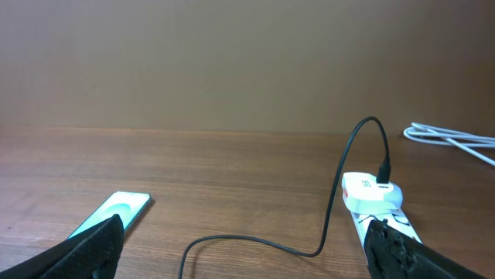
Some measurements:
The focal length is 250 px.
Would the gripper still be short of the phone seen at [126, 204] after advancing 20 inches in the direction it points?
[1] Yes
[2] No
2
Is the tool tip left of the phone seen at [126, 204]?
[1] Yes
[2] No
2
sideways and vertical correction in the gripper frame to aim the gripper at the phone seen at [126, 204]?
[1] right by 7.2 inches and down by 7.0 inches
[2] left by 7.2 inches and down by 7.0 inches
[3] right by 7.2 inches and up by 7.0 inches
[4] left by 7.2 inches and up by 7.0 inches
2
